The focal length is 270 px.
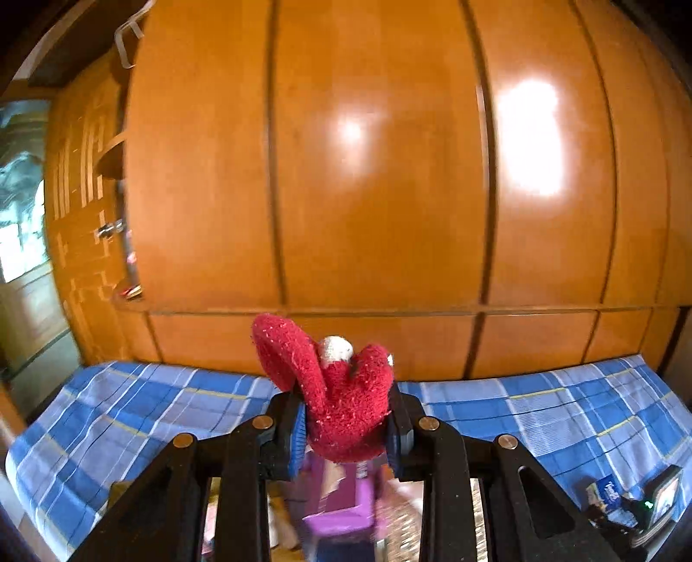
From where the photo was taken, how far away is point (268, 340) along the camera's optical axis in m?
0.10

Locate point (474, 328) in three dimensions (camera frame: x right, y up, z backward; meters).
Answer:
(0.265, -0.055, -0.492)

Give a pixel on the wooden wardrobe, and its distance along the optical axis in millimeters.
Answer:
[368, 173], 398 millimeters

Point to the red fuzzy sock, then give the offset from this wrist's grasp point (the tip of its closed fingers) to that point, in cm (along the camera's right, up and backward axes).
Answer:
(342, 398), offset (0.0, 0.1, 4.1)

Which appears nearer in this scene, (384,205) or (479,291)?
(384,205)

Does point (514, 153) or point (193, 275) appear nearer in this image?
point (514, 153)

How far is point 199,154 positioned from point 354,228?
33.3 cm

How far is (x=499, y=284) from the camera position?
45.2 cm

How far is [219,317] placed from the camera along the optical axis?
521mm

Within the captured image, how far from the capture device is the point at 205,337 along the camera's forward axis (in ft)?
1.79

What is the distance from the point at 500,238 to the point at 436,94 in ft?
0.94

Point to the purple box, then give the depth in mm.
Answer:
[342, 506], 174 mm

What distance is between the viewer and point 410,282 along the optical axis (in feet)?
1.53

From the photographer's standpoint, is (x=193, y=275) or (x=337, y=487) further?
(x=193, y=275)

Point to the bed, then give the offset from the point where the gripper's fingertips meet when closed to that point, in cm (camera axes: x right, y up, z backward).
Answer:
(130,402), offset (-49.1, -19.8, -30.2)

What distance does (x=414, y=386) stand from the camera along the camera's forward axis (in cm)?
50.7

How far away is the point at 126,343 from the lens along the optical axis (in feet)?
1.95

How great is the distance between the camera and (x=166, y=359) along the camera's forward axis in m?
0.59

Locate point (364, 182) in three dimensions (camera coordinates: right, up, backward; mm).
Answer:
(34, 195, -405)

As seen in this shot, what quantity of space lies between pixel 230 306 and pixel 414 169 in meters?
0.43

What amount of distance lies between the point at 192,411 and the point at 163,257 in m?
0.33
